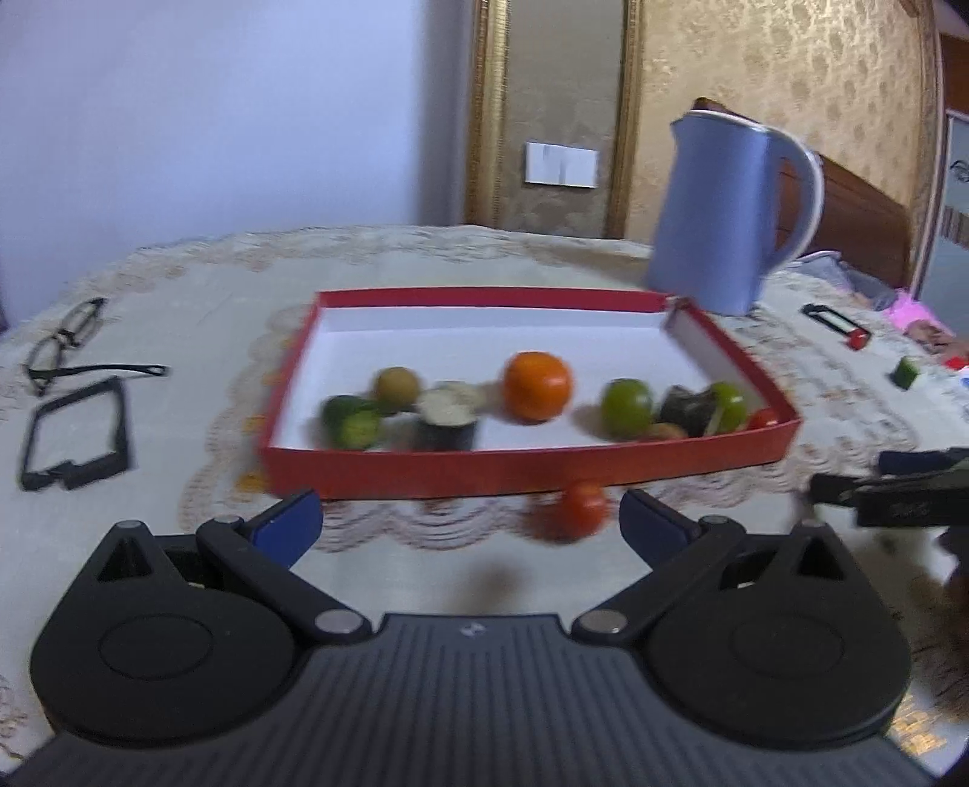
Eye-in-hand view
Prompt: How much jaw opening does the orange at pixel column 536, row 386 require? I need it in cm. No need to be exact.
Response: ~4 cm

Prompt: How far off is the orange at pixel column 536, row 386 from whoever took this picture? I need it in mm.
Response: ~253 mm

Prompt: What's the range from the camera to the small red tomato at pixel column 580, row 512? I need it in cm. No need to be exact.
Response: ~19 cm

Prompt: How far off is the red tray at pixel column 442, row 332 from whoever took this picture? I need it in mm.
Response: ~354 mm

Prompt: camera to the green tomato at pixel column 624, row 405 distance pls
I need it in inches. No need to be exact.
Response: ~10 in

